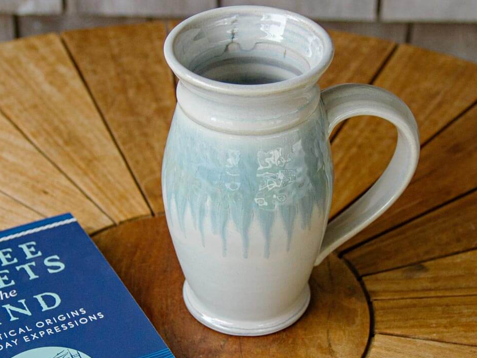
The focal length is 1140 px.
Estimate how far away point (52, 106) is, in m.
0.918
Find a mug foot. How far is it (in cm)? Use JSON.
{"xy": [244, 323], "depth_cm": 70.1}
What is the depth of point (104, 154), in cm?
86.4
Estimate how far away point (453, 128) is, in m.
0.905
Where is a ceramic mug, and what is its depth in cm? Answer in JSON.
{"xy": [262, 164], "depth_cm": 63.8}
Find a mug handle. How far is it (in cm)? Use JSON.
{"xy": [396, 168], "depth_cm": 69.7}
